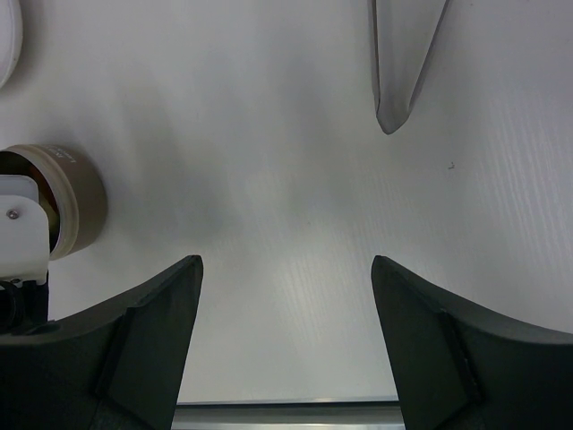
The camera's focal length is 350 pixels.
Straight-line distance, pixel (231, 262) to the lunch box at (77, 202): 154 millimetres.
From where the picture was taken, the lunch box at (77, 202) is about 323 millimetres away.
Measured from the camera, pixel (369, 412) is 320 millimetres away.
Of pixel (328, 61) and pixel (433, 331), the camera is farther from pixel (328, 61).
distance from pixel (328, 61) to pixel (271, 66) is roughly 45 millimetres
In the depth comparison of pixel (271, 66) and pixel (231, 262), the closer one is pixel (271, 66).
